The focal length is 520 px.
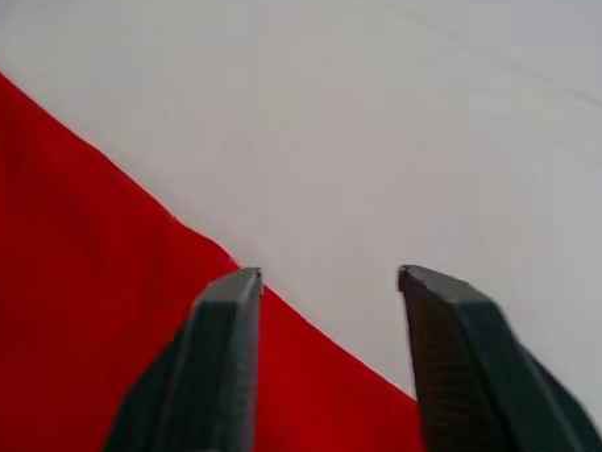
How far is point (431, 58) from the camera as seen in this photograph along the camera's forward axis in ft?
0.95

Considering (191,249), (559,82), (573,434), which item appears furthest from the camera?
(559,82)

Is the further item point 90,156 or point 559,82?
point 559,82

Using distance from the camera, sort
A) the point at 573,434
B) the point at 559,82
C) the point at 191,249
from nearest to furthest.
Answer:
the point at 573,434
the point at 191,249
the point at 559,82

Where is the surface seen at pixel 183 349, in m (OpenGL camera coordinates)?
(-0.015, -0.016, -0.068)

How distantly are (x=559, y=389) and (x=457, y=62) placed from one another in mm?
259

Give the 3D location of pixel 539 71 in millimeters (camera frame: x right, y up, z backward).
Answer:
(135, 87, -291)

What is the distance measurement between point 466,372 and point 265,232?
14.2 centimetres

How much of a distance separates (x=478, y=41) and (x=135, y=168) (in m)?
0.21

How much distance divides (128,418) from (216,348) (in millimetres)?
13

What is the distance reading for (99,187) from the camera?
194 mm

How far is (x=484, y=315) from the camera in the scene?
0.07 meters

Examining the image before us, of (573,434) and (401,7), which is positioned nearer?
(573,434)

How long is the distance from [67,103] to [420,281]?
0.673 feet

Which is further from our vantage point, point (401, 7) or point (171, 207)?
point (401, 7)

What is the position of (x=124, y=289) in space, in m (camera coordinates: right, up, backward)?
(-0.059, -0.021, -0.171)

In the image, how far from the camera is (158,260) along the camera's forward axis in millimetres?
180

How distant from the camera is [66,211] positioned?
0.19m

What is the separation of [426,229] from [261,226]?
0.220 feet

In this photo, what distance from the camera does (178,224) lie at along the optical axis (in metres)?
0.19

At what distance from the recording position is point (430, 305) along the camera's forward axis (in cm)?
8.2

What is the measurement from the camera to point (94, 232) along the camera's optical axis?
0.595 feet

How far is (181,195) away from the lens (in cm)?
20.9
